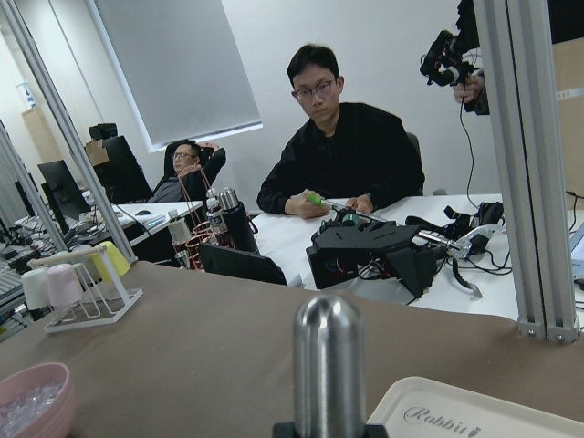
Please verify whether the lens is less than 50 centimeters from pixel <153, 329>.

No.

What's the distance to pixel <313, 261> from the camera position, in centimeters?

102 centimeters.

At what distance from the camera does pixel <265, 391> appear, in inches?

25 inches.

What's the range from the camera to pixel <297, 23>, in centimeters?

281 centimeters.

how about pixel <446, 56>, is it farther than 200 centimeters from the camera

No.

